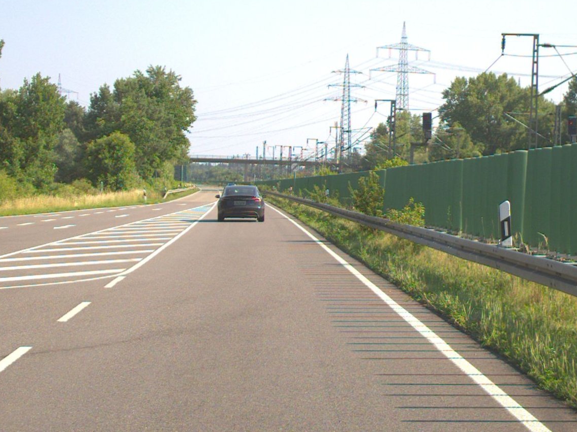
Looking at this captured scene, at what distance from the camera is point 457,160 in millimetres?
31050

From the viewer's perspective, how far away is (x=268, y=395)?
12.5 meters

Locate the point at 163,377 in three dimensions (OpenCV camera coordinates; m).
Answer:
(-0.98, 1.26, 13.65)

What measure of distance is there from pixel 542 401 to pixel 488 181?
48.6 feet

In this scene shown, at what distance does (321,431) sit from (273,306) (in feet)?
34.7

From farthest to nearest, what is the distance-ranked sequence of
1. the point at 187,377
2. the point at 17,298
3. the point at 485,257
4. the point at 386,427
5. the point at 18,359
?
1. the point at 485,257
2. the point at 17,298
3. the point at 18,359
4. the point at 187,377
5. the point at 386,427

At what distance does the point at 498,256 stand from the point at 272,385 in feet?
35.3

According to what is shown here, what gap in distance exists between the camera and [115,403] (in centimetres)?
1195

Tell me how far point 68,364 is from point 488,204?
13419 millimetres

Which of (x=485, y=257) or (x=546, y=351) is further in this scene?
(x=485, y=257)

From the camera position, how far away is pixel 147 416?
11361 mm

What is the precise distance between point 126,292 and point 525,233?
564 centimetres

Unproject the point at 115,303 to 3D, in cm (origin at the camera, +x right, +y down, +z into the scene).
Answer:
(-213, 108, 2150)

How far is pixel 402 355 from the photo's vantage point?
50.9 ft

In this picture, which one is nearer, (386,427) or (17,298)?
(386,427)

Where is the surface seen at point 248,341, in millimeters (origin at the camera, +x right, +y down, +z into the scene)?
(-386, 1197, 16750)

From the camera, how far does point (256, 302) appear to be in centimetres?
2171

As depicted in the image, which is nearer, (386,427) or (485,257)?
(386,427)

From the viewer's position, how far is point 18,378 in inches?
529

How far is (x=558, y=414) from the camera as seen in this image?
11.6 metres

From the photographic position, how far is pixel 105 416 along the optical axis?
1135 centimetres

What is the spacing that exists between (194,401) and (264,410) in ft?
2.20

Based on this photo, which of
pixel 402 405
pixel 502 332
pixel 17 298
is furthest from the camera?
pixel 17 298
